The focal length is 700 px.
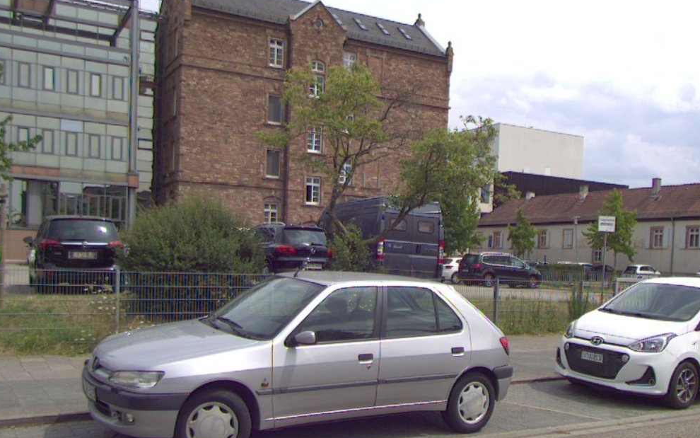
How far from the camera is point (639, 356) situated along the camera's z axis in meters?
8.08

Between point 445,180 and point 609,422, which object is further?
point 445,180

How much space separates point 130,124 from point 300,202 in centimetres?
1301

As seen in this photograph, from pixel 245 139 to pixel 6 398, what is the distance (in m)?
45.5

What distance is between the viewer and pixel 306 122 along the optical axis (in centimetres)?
1305

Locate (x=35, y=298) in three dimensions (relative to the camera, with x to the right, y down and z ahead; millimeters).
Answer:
(-5481, 1325, 12025)

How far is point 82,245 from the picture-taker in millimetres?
14572

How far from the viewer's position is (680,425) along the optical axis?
6956mm

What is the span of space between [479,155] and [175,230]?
23.0 feet

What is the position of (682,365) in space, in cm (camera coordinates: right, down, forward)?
(402, 170, 831)

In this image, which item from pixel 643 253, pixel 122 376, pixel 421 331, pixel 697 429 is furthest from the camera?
pixel 643 253

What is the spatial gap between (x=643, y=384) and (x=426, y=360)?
10.9ft

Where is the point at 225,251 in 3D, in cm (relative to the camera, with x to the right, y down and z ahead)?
(-218, 55, 1221)

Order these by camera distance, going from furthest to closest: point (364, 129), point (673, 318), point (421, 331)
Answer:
point (364, 129)
point (673, 318)
point (421, 331)

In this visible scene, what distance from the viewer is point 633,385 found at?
813 centimetres

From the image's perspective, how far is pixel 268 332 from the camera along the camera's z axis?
220 inches

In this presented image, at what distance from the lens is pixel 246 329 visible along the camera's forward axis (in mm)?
5598

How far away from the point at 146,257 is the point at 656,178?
211 feet

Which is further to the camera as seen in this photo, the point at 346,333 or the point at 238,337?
the point at 346,333

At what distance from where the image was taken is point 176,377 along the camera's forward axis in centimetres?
504

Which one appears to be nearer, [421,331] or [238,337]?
[238,337]

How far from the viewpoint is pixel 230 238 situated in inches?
488

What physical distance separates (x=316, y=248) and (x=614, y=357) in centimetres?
966
